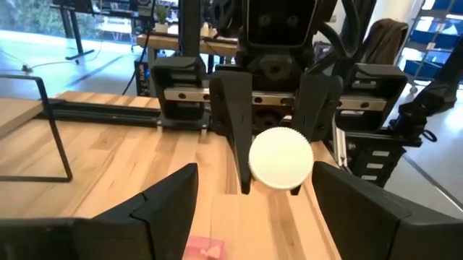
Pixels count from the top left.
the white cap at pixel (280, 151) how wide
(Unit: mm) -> ~25 mm
